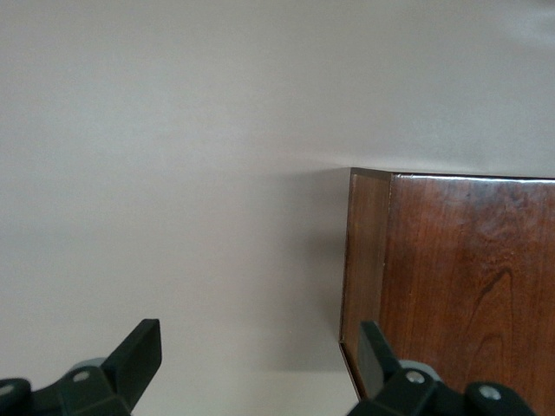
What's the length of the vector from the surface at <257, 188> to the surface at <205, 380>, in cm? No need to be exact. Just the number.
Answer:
40
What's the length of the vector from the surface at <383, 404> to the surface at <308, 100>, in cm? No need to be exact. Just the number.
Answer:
57
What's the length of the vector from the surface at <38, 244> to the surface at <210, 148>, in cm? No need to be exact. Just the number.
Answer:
37
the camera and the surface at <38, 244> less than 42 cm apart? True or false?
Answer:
False.
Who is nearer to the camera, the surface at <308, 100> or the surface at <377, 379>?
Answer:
surface at <377, 379>
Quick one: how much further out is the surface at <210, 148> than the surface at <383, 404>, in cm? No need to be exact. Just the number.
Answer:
52
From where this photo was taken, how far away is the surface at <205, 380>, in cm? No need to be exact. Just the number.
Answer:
67
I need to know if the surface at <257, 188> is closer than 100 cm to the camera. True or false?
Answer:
True.
